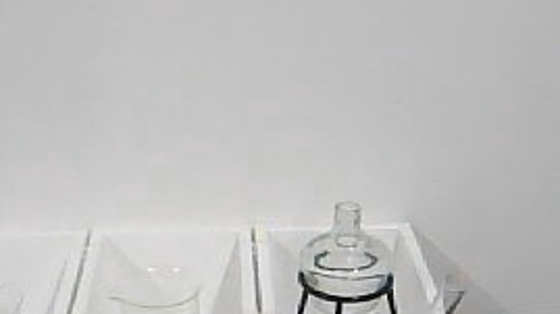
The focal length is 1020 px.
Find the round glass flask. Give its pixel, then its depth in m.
(350, 275), 0.902 m
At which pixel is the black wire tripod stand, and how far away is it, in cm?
(342, 296), 86.8 cm
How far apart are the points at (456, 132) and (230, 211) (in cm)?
23.1
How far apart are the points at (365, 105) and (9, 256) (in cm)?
36.9
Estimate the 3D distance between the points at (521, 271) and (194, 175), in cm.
34.4
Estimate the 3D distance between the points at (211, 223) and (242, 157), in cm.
7.4
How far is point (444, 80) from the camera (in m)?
0.95
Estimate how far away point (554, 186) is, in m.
1.00
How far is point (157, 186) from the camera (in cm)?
98.0
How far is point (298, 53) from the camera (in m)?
0.94
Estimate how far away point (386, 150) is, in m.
0.98
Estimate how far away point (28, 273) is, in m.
0.99
